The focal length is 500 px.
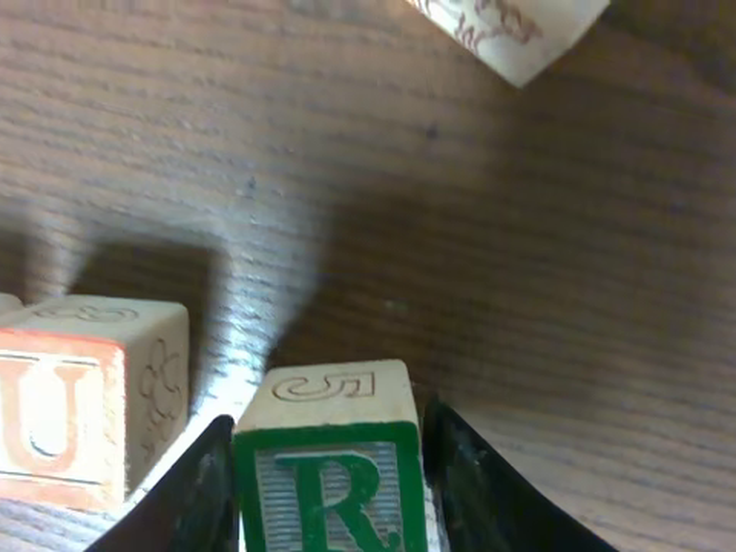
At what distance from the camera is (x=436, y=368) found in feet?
0.352

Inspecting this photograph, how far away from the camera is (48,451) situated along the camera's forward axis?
0.079 meters

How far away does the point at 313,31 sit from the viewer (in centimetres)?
9.8

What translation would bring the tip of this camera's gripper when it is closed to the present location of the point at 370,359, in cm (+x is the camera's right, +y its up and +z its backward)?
(0.9, 1.7, -1.3)

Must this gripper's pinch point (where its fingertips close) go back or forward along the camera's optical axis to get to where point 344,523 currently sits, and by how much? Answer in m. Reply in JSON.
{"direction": "back", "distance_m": 0.017}

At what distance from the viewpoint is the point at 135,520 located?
57 millimetres

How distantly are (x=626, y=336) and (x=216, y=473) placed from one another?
0.276 feet

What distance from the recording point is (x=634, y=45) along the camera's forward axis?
99mm

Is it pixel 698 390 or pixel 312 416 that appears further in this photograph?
pixel 698 390

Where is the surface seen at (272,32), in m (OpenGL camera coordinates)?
(-0.019, 0.049, -0.098)

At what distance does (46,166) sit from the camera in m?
0.101

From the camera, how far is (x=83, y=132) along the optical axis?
0.100 metres

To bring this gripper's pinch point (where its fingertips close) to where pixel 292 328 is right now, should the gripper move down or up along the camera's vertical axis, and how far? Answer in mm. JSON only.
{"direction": "up", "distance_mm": 23}

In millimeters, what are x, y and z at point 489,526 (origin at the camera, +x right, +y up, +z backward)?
(16, -32, -66)

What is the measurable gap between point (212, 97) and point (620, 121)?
0.266ft

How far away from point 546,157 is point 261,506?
0.271 ft

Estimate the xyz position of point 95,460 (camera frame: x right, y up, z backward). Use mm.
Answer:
(-45, -31, -79)

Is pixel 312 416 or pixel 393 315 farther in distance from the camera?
pixel 393 315

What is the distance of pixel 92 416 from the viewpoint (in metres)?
0.078

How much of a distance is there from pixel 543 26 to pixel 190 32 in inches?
2.65

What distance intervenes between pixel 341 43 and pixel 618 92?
0.055m

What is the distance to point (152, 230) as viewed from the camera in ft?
0.339

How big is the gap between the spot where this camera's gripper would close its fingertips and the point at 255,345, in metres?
0.028

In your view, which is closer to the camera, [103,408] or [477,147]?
[103,408]

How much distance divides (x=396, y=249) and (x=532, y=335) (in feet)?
0.110
